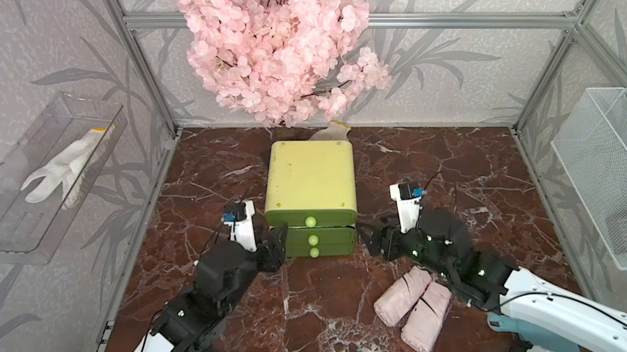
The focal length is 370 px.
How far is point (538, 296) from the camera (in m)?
0.512
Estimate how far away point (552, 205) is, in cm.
109.2
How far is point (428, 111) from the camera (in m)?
1.229
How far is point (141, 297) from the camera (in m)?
0.879
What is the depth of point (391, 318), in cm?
80.6
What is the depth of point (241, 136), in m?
1.210
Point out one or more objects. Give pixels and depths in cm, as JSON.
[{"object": "pink cherry blossom tree", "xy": [276, 44], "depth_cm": 74.8}]
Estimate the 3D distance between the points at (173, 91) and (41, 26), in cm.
44.4
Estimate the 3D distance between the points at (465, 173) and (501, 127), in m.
0.273
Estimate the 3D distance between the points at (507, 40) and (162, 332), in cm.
107.7
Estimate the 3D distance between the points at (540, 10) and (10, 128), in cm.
122.0
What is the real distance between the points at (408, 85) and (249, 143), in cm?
54.9
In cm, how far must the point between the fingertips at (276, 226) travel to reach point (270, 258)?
11.0
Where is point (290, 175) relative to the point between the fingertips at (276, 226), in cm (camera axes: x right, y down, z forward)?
2.3, -10.2, 6.4
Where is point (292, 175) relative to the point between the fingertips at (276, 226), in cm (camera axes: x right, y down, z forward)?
2.6, -10.3, 6.4
